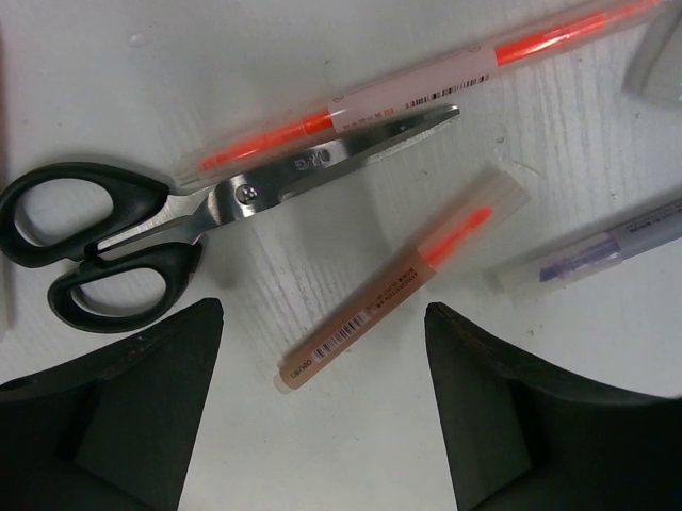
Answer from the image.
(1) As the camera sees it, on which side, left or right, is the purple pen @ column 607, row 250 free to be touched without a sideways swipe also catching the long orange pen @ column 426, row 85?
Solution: right
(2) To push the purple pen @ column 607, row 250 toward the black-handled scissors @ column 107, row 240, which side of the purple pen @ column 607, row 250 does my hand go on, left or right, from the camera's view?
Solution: right
